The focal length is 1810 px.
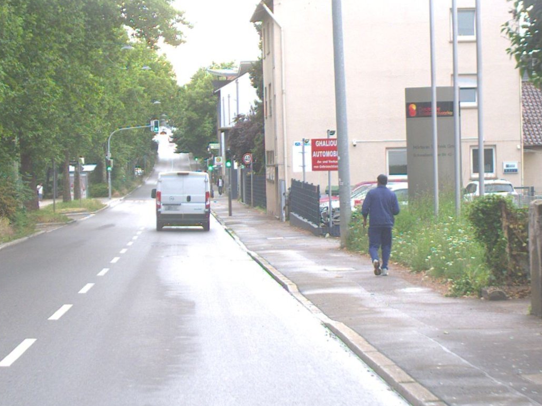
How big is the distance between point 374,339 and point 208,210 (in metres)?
49.4

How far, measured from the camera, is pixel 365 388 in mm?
14584

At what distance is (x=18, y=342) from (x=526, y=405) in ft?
24.1

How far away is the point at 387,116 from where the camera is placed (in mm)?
78046

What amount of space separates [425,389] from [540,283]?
455 inches

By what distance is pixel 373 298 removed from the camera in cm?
2516

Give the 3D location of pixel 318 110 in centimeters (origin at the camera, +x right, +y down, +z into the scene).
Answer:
(203, -394, 7793)

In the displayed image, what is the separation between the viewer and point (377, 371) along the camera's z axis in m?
15.5

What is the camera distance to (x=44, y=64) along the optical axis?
56.2m

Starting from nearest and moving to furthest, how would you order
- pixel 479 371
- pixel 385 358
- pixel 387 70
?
pixel 479 371, pixel 385 358, pixel 387 70

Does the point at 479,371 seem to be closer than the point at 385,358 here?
Yes

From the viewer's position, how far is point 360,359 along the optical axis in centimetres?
1682

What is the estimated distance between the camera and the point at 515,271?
25.1 m

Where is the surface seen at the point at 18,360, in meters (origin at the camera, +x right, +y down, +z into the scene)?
(-2.28, 1.41, 16.30)

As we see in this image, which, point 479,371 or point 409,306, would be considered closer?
point 479,371

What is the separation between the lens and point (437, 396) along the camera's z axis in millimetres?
13239

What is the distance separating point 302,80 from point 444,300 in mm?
53519

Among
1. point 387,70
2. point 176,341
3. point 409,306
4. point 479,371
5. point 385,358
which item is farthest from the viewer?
point 387,70

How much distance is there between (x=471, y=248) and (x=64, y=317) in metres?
9.11

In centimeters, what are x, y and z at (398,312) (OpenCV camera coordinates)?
(159, 136, 2266)

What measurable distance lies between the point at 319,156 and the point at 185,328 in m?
50.6

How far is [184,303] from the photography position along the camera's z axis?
24994 millimetres
